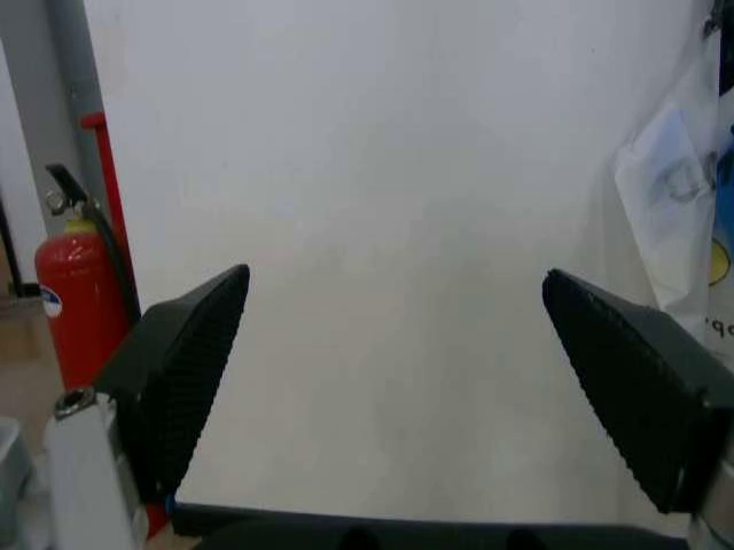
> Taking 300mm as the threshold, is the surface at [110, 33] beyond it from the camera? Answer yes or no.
yes
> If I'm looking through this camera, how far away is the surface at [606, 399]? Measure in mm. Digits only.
97
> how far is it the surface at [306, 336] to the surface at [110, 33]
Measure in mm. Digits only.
430
